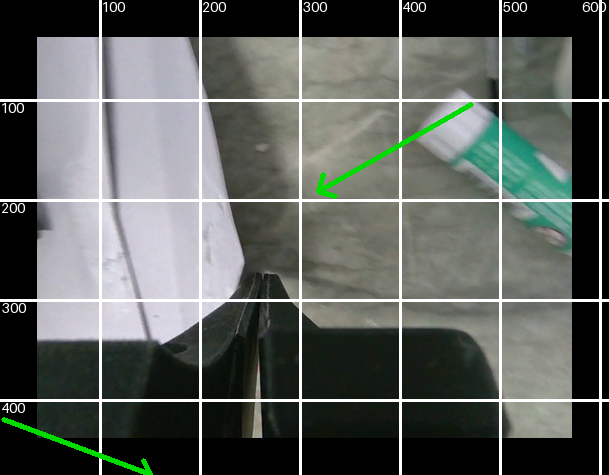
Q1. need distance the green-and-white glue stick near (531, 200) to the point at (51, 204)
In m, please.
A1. I get 0.202 m.

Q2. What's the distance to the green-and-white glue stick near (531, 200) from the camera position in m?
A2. Looks like 0.114 m.

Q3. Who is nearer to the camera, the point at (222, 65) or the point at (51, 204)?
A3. the point at (222, 65)

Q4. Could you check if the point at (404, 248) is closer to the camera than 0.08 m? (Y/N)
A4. N

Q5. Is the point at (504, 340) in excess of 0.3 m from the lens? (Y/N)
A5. N

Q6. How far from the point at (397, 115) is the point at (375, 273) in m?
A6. Estimated: 0.062 m.

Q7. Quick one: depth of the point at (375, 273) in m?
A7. The point at (375, 273) sits about 0.153 m away.

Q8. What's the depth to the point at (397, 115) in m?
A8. The point at (397, 115) sits about 0.131 m away.

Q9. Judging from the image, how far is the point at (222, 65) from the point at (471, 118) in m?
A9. 0.090 m

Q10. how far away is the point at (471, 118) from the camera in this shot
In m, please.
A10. Approximately 0.111 m.

